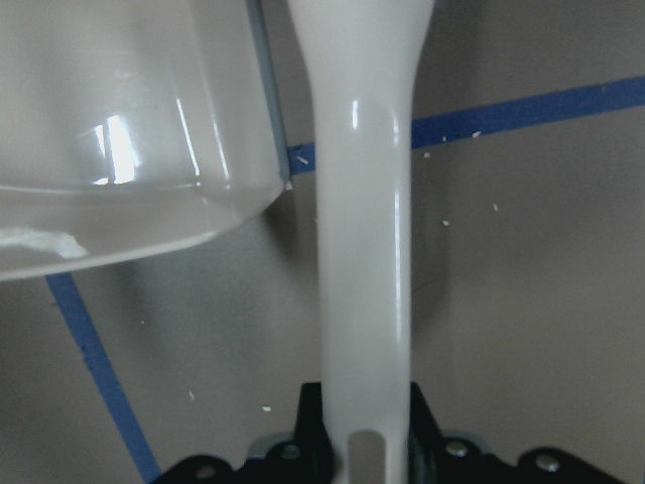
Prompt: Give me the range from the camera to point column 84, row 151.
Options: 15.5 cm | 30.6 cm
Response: 15.5 cm

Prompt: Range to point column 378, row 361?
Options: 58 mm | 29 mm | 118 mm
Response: 118 mm

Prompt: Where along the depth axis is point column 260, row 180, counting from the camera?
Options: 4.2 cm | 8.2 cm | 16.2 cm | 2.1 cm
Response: 16.2 cm

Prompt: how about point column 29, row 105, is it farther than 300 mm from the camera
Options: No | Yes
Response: No

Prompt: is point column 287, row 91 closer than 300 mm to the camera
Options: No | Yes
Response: Yes

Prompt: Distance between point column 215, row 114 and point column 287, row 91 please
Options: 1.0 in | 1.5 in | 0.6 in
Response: 1.0 in

